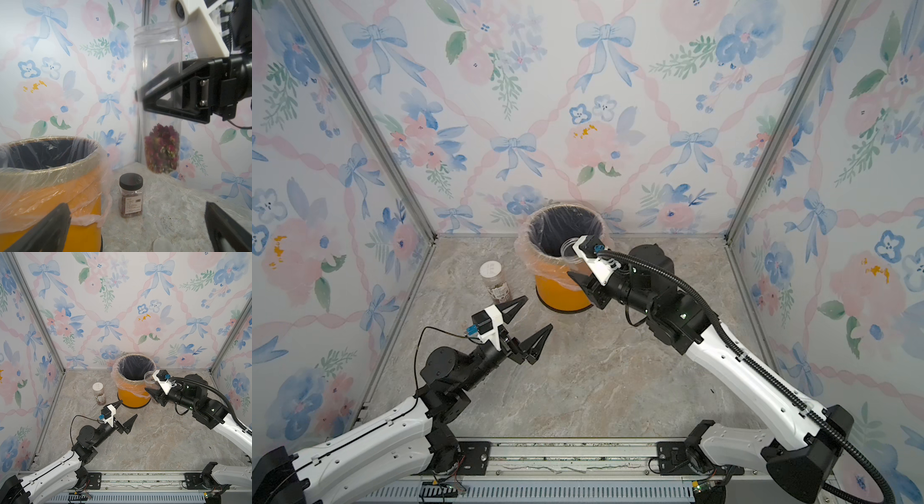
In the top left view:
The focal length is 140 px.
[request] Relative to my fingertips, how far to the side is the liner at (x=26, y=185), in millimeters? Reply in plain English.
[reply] For the fingers to line up with the liner at (x=26, y=185), the hand should shift 165mm left.
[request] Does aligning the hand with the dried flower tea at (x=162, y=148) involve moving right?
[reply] yes
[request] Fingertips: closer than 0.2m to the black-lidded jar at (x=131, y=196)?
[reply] no
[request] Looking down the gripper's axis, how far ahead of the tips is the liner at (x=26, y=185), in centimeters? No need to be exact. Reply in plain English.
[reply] To be level with the liner at (x=26, y=185), the gripper must still advance 9cm.
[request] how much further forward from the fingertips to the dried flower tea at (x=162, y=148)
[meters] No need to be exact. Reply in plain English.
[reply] The dried flower tea at (x=162, y=148) lies ahead of the gripper tips, along the gripper axis, by 0.10m.
